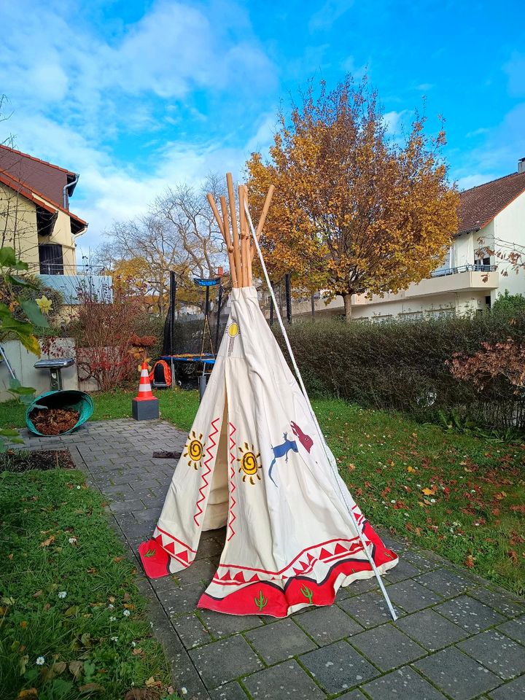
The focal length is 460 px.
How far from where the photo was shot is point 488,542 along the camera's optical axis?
351 cm

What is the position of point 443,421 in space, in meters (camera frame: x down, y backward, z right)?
(1.09, -6.93, 2.75)

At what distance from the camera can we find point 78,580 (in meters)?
3.03

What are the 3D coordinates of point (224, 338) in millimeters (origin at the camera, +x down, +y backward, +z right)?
(-84, -3408, -286)

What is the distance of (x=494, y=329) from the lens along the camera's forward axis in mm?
6219

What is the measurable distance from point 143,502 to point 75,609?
1.83 meters

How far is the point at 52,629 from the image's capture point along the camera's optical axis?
245 centimetres

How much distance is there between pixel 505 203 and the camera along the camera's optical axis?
24.7m

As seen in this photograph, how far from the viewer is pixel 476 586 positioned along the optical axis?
2947 mm

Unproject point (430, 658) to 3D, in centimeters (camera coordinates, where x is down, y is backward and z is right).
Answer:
(154, -227, 84)

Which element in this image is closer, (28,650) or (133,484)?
(28,650)

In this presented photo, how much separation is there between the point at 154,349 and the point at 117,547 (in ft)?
37.1

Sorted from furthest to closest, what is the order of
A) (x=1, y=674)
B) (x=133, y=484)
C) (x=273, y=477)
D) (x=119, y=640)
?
(x=133, y=484) → (x=273, y=477) → (x=119, y=640) → (x=1, y=674)

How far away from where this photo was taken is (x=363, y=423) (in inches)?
297

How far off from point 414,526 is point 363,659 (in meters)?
1.76

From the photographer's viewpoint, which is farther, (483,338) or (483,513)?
(483,338)

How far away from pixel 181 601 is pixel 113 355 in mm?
9867

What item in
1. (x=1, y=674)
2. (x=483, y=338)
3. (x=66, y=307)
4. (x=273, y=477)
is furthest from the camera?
(x=66, y=307)

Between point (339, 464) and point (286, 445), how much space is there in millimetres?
2723

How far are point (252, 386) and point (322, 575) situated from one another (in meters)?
1.27

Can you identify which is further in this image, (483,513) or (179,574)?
(483,513)

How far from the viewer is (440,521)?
155 inches

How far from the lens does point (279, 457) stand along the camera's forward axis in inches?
116
